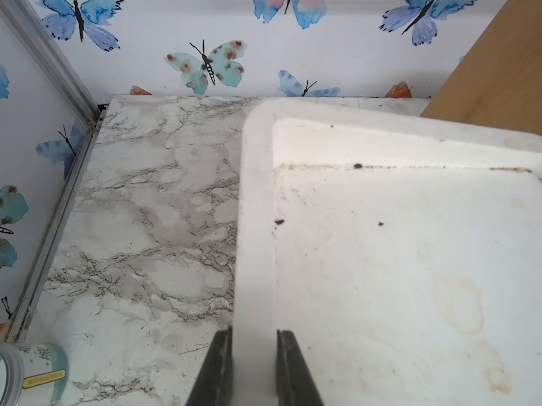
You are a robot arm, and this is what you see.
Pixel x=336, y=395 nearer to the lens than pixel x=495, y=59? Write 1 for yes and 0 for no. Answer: 1
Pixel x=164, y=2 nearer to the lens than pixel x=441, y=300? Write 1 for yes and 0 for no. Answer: 0
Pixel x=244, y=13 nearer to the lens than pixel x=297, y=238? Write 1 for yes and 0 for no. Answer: 0
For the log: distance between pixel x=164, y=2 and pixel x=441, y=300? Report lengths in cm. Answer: 47.2
